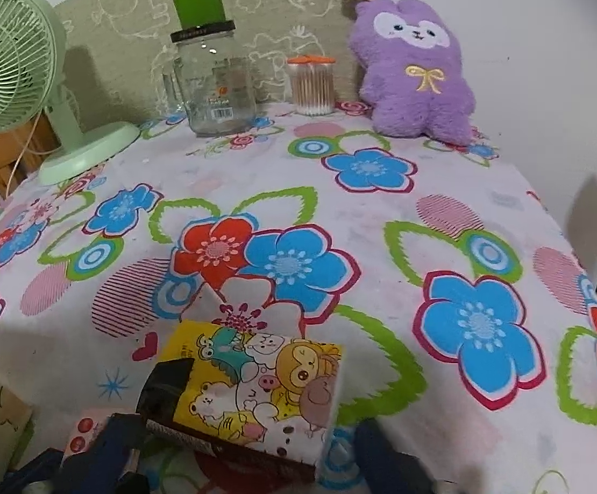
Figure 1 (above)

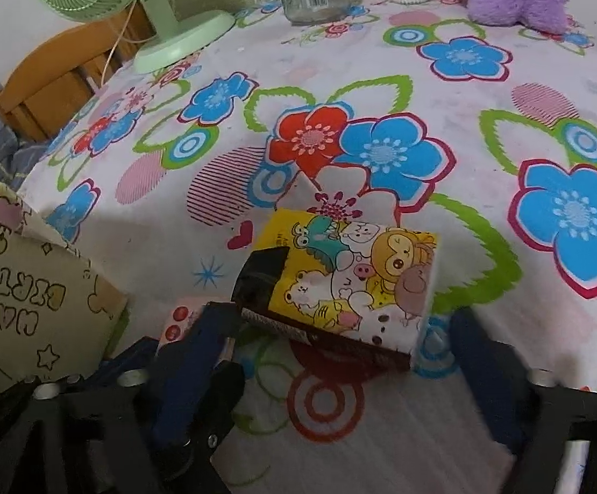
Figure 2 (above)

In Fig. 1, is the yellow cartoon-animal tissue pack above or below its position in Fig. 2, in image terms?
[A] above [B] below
B
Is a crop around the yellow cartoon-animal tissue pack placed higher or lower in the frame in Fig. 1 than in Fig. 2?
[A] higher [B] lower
B
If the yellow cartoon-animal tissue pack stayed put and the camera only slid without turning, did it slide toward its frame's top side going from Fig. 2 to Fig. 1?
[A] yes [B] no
A
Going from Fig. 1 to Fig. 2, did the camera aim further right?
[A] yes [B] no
B
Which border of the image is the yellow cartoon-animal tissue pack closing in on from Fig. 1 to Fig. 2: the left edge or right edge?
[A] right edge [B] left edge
A
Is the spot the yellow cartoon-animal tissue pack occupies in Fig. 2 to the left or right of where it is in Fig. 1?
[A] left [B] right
B
